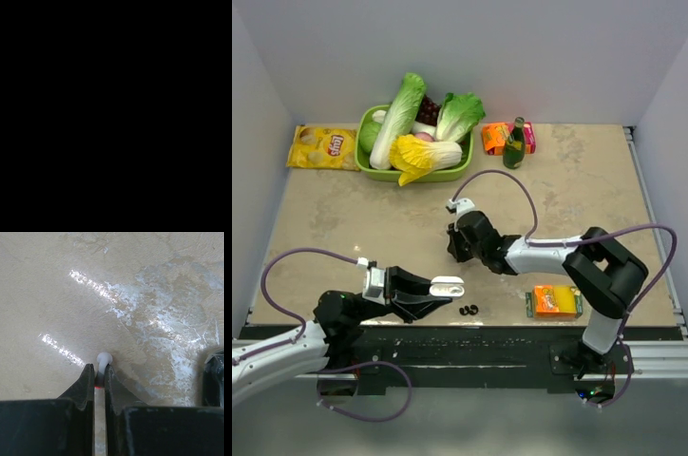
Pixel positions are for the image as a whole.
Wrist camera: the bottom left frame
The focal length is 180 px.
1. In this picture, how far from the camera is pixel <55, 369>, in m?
0.170 m
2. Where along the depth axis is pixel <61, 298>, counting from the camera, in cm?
16.7 cm
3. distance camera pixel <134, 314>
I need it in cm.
15.7 cm
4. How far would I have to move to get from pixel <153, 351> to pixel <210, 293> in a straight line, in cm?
6.2 cm
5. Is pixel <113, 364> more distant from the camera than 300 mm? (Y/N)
N
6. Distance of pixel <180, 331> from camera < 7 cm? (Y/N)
N
